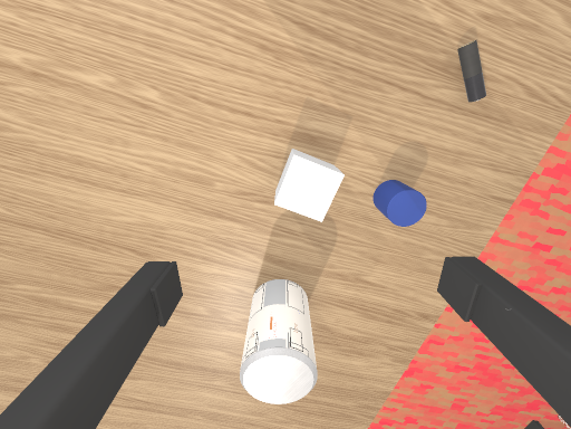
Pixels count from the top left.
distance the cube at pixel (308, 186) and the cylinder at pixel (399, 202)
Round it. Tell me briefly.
Estimated: 9 centimetres.
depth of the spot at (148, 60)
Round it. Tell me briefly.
Its depth is about 23 centimetres.
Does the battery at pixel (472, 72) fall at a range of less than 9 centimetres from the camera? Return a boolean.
false
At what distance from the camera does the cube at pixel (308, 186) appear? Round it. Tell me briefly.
Close to 23 centimetres.
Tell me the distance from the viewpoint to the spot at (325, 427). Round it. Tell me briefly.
Somewhere near 43 centimetres.
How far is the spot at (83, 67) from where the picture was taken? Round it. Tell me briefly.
I'd estimate 23 centimetres.
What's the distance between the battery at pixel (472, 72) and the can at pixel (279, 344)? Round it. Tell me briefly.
Around 30 centimetres, point to point.
